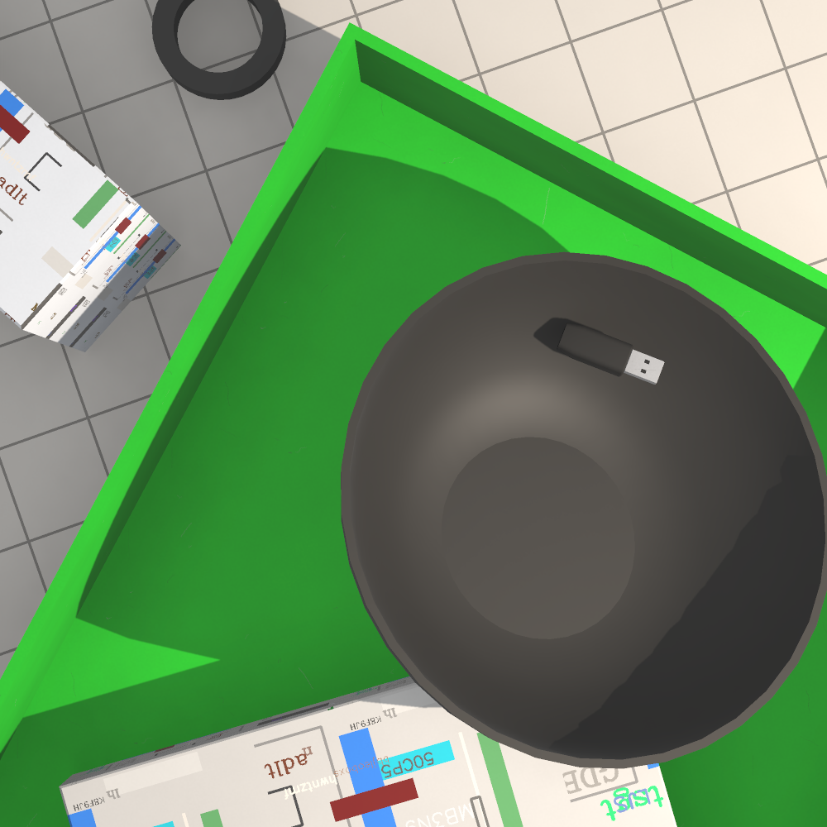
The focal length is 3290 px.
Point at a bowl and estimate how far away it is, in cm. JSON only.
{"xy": [585, 513], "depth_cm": 115.0}
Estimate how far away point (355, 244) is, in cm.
119.5
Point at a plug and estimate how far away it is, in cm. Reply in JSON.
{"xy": [608, 353], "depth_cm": 113.0}
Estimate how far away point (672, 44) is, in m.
1.200
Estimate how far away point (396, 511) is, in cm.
112.1
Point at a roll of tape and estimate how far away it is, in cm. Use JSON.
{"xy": [220, 81], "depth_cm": 118.0}
